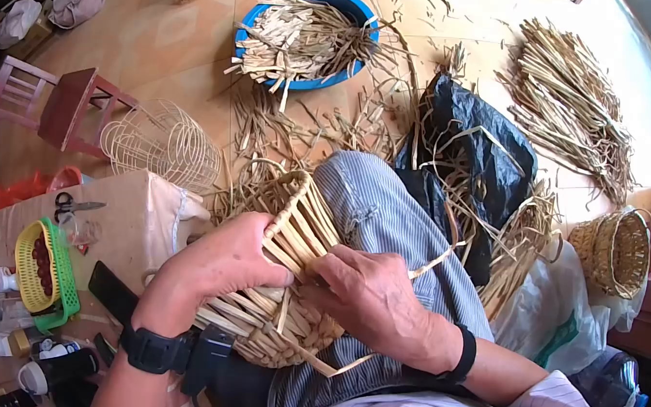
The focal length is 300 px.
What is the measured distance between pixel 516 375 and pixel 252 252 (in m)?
0.34

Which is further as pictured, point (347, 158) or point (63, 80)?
point (63, 80)

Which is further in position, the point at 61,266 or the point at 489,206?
the point at 489,206

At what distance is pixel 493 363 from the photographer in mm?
263

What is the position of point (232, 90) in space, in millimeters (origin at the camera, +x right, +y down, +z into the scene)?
(-319, -412, 972)

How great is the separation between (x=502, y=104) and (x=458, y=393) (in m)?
0.96

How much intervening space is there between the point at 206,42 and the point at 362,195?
1.05 meters

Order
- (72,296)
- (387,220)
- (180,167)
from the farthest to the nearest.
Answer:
1. (180,167)
2. (72,296)
3. (387,220)

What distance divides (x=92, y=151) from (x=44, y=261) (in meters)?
0.70

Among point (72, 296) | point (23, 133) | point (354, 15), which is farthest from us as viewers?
point (23, 133)

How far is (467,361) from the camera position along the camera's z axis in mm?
263

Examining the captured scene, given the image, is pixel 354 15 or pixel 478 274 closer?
pixel 478 274

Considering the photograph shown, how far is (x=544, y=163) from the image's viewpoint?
83.6cm

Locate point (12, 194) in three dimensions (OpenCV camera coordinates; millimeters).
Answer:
(-1371, -78, 762)

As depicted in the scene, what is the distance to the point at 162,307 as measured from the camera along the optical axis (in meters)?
0.19

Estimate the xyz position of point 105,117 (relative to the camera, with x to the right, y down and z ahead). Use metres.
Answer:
(-0.806, -0.347, 0.855)

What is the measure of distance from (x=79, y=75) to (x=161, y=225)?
2.521ft

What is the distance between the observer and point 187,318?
0.706 ft

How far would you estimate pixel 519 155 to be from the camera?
75.3 cm

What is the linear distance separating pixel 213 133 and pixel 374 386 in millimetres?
903

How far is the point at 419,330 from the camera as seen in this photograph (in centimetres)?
26.6

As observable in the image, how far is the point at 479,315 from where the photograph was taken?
1.294 feet

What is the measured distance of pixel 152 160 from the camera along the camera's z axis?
2.816ft
